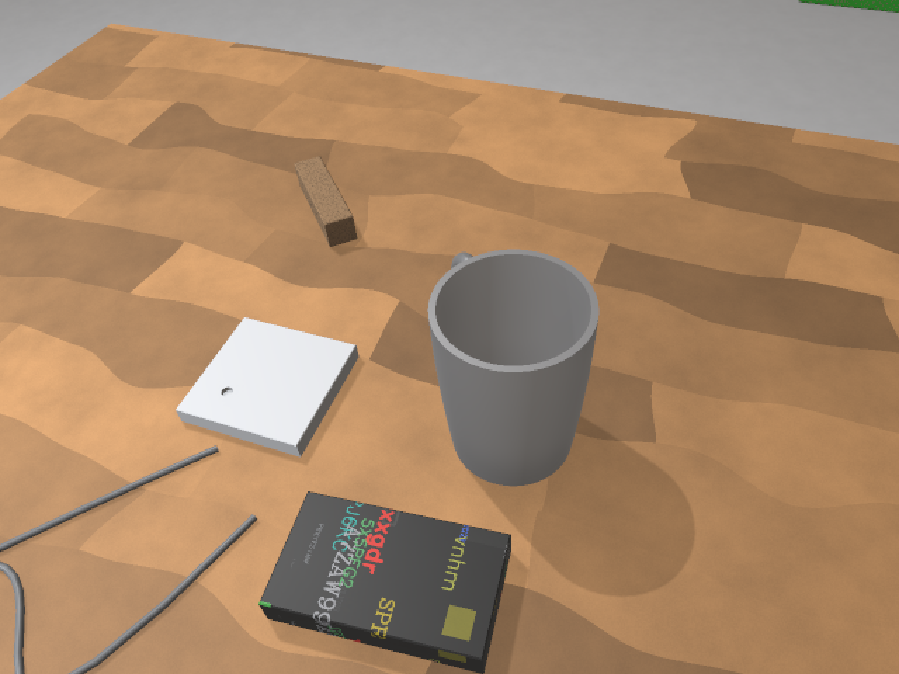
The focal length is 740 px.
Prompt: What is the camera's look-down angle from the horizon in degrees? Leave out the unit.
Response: 48

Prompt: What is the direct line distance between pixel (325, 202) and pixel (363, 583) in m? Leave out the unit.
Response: 0.305

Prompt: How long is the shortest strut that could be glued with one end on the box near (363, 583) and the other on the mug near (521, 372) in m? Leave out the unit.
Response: 0.036

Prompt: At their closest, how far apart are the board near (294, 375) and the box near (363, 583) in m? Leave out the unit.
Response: 0.037

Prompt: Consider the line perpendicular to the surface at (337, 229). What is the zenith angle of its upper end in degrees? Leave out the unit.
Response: 89

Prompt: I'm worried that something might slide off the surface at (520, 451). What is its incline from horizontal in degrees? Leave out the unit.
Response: 86

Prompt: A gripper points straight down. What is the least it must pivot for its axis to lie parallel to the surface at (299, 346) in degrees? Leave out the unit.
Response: 90

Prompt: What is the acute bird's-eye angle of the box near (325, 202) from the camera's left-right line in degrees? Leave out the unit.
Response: 67

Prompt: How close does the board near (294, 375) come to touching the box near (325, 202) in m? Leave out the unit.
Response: 0.093

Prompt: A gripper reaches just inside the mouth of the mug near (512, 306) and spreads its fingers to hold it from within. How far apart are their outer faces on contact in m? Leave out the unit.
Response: 0.076

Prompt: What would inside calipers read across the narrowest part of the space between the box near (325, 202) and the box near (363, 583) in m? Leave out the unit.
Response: 0.223

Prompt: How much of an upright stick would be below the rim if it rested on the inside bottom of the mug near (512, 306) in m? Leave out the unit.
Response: 0.103

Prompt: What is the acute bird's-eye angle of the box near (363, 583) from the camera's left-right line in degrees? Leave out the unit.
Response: 15

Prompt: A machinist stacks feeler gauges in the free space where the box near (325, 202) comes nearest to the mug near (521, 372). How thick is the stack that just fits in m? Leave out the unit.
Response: 0.140

